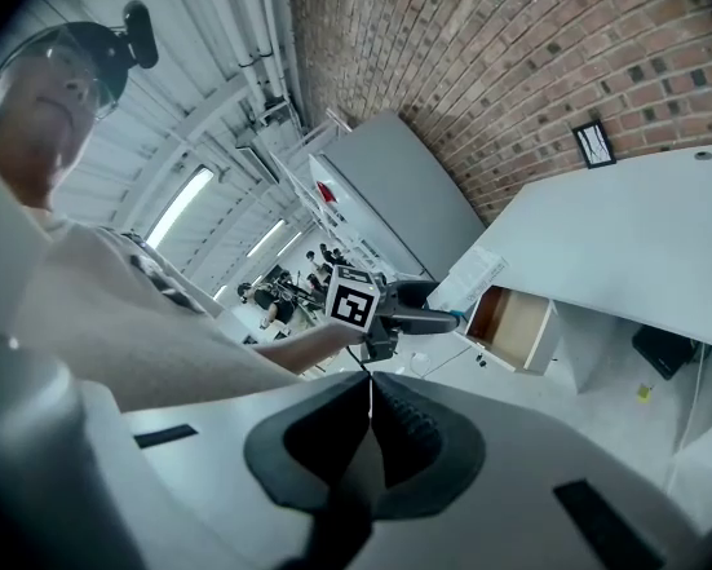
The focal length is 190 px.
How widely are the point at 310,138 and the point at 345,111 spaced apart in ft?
1.219

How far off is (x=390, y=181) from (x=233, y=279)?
15.802 ft

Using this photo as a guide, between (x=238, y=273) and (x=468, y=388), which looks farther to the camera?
(x=238, y=273)

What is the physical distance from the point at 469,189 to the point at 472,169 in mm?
150

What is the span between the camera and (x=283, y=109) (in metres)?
1.600

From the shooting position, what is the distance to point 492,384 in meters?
0.870

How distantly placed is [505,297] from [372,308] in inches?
27.19

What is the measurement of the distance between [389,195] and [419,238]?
27.8 centimetres

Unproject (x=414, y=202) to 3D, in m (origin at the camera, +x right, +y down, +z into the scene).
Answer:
(0.308, -0.445, 0.969)

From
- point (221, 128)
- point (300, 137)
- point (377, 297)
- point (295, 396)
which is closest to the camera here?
point (295, 396)

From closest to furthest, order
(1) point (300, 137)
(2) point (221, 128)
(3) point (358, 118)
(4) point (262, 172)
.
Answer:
(3) point (358, 118), (2) point (221, 128), (1) point (300, 137), (4) point (262, 172)

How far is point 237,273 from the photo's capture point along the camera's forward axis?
14.714 feet

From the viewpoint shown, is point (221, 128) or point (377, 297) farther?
point (221, 128)

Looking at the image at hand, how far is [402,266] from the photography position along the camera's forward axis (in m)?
1.232

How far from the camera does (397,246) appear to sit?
3.314 ft

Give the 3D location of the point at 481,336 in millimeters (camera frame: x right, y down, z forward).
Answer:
(508, 218, 698)

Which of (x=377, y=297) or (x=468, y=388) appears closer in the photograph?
(x=377, y=297)

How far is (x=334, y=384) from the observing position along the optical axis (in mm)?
91

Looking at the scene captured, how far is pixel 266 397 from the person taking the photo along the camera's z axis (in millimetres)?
75

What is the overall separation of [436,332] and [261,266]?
4950mm

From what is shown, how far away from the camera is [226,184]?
249.0 centimetres

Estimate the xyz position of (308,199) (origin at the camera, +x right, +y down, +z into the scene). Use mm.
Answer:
(-597, -1037, 2257)

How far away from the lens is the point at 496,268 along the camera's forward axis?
222 millimetres
